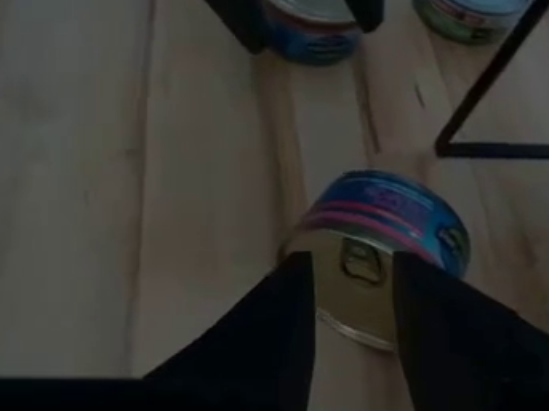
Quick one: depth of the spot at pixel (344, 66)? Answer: 361 millimeters
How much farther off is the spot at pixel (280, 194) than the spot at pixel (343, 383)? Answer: 46 millimeters
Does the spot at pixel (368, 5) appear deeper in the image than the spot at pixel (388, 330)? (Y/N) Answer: N
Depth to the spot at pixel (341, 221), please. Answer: 215 millimeters
